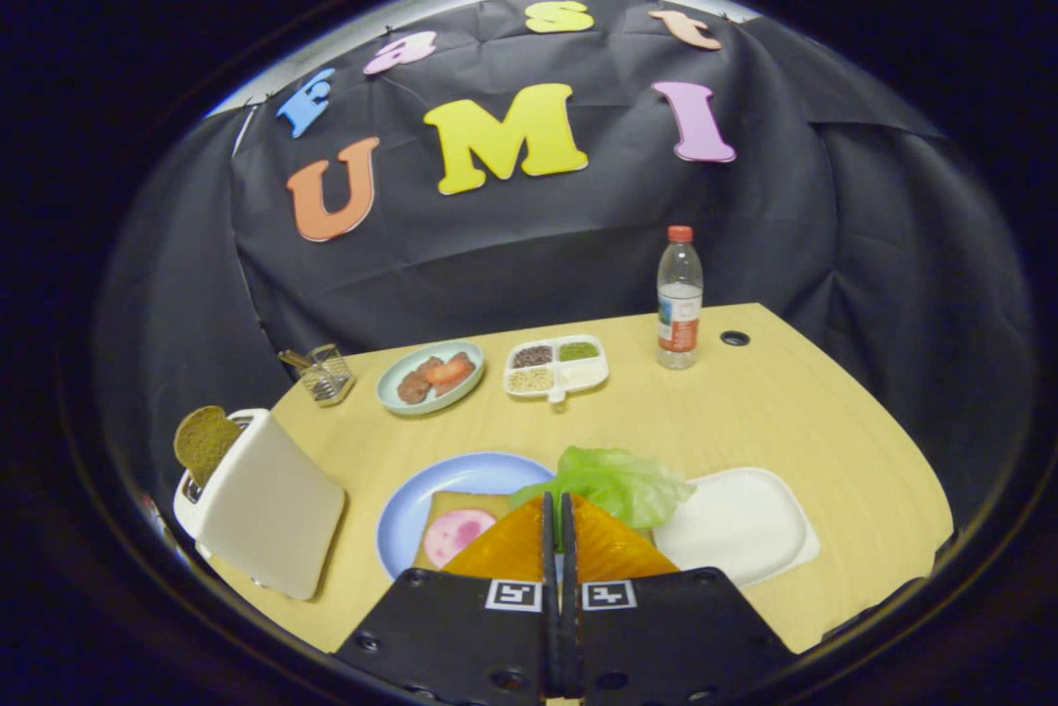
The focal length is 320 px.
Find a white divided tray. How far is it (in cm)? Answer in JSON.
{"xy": [557, 368], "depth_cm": 48.8}
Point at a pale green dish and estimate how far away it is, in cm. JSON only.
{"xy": [428, 378], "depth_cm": 49.8}
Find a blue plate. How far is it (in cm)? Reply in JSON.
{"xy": [423, 490], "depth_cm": 28.8}
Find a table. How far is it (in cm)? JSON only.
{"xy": [815, 402], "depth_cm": 33.5}
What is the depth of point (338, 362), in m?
0.503
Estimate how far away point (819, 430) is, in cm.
29.1
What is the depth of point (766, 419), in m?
0.335
